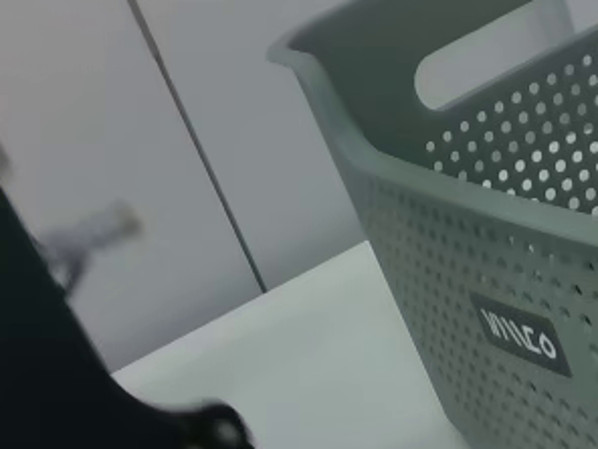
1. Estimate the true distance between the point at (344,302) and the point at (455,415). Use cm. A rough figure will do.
I get 23 cm.
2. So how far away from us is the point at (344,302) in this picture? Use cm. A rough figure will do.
The camera is 75 cm from the point at (344,302).
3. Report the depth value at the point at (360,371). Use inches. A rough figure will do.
Its depth is about 26 in.
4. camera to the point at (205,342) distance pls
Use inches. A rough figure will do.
Somewhere near 31 in.
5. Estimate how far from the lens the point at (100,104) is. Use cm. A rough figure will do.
Looks like 79 cm.
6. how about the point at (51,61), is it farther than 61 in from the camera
no
